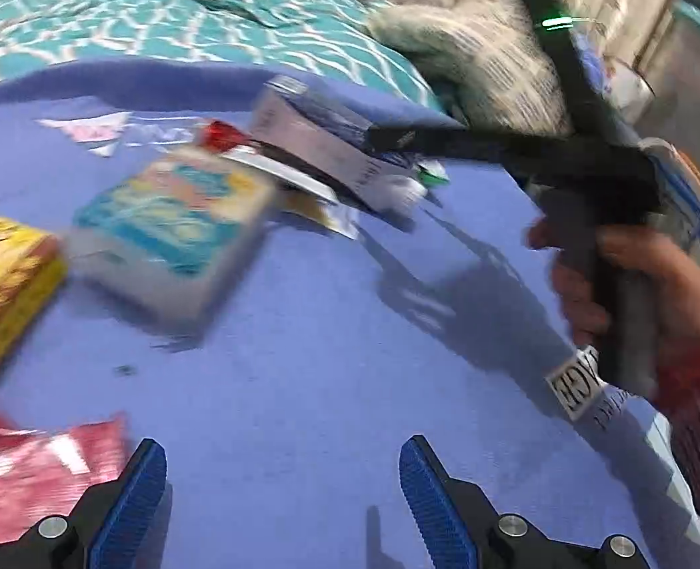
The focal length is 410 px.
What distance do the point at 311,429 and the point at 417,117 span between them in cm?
44.5

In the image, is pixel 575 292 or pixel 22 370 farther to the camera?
pixel 575 292

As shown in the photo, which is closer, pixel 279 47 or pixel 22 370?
pixel 22 370

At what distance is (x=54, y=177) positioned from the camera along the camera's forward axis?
20.9 cm

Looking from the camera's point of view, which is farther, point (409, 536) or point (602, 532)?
point (602, 532)

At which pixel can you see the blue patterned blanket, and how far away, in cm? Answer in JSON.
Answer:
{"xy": [297, 364], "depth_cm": 17.8}

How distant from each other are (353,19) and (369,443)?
0.961 metres

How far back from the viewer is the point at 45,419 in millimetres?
111

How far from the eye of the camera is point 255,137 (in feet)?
0.905

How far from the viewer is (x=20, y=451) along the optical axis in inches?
3.34

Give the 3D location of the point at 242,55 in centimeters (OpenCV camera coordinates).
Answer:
(-12.8, -31.2, 47.2)

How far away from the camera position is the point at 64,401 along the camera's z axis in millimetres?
119

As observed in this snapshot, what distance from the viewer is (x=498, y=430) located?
0.199 metres

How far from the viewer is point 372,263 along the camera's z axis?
257mm

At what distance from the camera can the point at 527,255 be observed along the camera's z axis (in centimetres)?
37.5

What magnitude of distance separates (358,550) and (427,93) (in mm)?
741

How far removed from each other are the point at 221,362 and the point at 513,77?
69.6 cm

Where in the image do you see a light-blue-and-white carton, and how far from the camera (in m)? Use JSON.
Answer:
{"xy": [177, 231], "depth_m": 0.156}

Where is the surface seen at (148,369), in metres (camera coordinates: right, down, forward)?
(-0.079, 0.032, 0.145)
